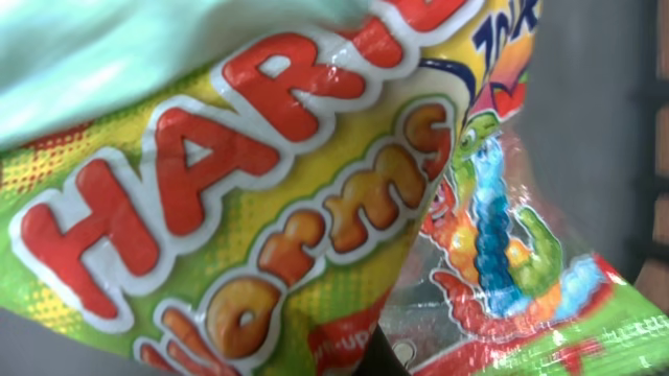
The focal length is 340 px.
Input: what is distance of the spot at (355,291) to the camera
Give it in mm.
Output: 73
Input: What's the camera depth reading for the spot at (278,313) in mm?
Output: 70
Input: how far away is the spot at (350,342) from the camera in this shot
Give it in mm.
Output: 71
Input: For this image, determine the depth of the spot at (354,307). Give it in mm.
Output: 73
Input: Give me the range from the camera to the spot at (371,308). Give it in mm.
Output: 74
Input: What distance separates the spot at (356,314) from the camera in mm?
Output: 73
